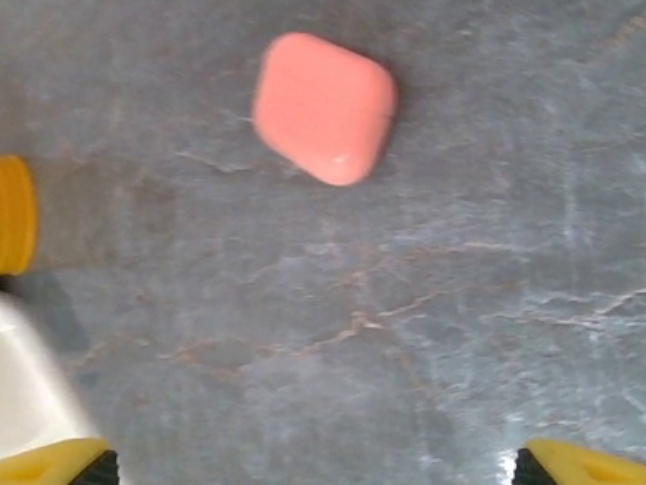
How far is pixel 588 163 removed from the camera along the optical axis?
17.6cm

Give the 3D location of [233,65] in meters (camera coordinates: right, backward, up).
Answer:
(-0.040, -0.287, 0.079)

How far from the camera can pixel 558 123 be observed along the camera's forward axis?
18.1 centimetres

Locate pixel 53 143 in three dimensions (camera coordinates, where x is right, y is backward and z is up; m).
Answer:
(-0.183, -0.435, 0.067)

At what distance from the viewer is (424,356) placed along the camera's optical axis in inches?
8.66

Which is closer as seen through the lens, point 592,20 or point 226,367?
point 592,20

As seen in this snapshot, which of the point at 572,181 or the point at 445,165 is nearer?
the point at 572,181

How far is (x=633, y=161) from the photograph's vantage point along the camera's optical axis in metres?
0.17

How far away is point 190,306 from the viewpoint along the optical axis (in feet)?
1.05

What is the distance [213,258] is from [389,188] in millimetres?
111

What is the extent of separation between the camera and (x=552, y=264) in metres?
0.18

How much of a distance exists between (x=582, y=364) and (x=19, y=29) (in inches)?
18.17

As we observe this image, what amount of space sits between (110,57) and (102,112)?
33 mm

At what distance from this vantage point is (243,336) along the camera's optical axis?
292 millimetres

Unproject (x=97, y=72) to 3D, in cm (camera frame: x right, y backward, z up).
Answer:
(-13.6, -38.4, 10.2)

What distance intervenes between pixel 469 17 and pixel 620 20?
4.7 cm

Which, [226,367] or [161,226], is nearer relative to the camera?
[226,367]

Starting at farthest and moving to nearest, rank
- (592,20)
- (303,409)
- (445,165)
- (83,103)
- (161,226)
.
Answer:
(83,103), (161,226), (303,409), (445,165), (592,20)

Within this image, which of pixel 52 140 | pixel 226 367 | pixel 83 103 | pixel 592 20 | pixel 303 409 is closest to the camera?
pixel 592 20

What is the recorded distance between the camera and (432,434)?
0.718 ft

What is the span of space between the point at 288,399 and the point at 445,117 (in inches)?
5.30

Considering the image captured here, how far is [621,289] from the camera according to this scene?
0.563 feet

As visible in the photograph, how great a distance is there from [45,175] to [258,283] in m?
0.24
